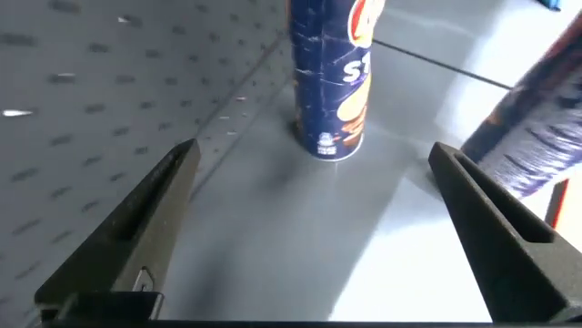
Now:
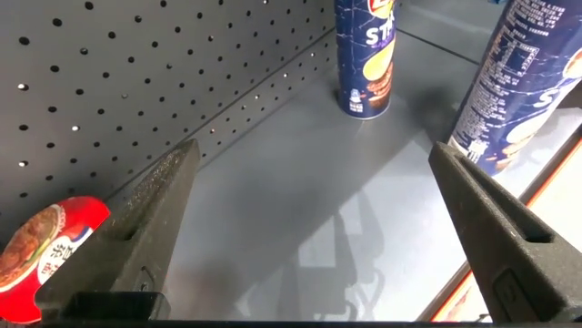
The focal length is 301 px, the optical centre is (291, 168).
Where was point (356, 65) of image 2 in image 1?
[329, 106]
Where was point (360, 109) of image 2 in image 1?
[332, 152]
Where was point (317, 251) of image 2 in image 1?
out of view
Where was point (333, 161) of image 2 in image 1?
[312, 229]
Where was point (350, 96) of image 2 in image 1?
[318, 139]
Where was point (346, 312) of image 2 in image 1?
out of view
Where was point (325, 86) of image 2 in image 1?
[274, 119]
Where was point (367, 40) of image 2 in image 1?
[345, 77]
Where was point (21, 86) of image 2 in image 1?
out of view
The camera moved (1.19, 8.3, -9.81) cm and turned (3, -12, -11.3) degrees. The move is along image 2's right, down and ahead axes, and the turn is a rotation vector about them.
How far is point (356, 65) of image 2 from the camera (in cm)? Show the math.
In image 1: (329, 106)
Lens distortion: small
With the camera's turn undone = (329, 106) rotated by (-3, 12, 11.3) degrees = (405, 135)
Disparity in y = 135 − 65 = 70 px
Pixels from centre = 135 − 168 = -33 px
Depth = (focal length × move down − pixels from centre × move ahead) ÷ disparity = (301 × 8.3 − (-33) × (-9.81)) ÷ 70 = (2498.3 − 323.73) ÷ 70 = 2174.57 ÷ 70 = 31.1 cm
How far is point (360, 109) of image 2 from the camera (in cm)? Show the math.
In image 1: (332, 152)
Lens distortion: small
With the camera's turn undone = (332, 152) rotated by (-3, 12, 11.3) degrees = (400, 183)
Disparity in y = 183 − 109 = 74 px
Pixels from centre = 183 − 168 = 15 px
Depth = (focal length × move down − pixels from centre × move ahead) ÷ disparity = (301 × 8.3 − 15 × (-9.81)) ÷ 74 = (2498.3 − (-147.15)) ÷ 74 = 2645.45 ÷ 74 = 35.7 cm
